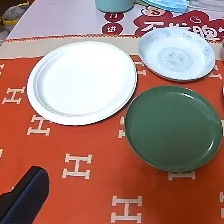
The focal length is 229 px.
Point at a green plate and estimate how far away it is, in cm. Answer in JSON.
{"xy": [173, 127], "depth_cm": 41.1}
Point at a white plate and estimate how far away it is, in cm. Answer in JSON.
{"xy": [81, 82], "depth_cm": 46.4}
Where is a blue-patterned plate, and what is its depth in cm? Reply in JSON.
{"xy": [176, 58], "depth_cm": 52.1}
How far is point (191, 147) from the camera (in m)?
0.389
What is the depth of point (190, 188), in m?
0.349
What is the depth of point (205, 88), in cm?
48.0
